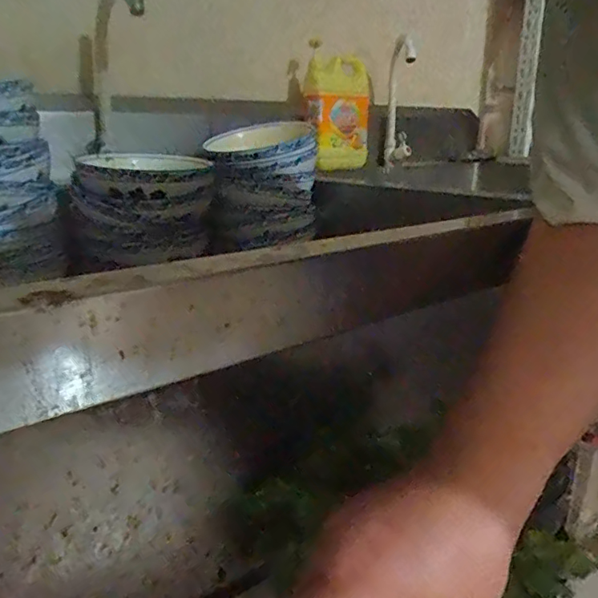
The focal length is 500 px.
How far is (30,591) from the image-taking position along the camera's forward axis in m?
0.307

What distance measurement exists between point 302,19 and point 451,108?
0.512 meters

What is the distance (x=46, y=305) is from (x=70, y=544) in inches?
7.46

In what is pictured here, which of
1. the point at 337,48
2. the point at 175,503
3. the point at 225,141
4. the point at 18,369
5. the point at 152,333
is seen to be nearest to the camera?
the point at 18,369

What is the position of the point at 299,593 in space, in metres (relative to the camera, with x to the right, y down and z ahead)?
(0.000, 0.139, 0.238)

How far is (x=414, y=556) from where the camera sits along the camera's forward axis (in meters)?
0.237

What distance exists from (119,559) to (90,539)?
0.031 meters

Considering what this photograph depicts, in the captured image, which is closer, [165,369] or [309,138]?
[165,369]

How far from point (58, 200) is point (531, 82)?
1263 mm

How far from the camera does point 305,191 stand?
873 millimetres

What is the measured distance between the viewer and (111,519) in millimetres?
326

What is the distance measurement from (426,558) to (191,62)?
983 mm

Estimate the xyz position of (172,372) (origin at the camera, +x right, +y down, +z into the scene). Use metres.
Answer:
(-0.061, 0.036, 0.245)

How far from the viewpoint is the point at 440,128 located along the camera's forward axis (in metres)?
1.377

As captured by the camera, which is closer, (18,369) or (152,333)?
(18,369)

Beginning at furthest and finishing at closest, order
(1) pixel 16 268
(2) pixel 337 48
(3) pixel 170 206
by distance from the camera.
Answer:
(2) pixel 337 48 > (3) pixel 170 206 > (1) pixel 16 268

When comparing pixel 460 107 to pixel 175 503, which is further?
pixel 460 107

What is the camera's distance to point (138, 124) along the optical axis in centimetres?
88.9

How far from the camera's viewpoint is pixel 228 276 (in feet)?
0.826

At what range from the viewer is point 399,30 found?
126.1 cm

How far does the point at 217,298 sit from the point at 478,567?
178 mm

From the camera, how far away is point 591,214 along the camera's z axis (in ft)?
1.058

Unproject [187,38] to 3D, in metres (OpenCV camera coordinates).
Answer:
(-0.212, -0.495, 0.958)
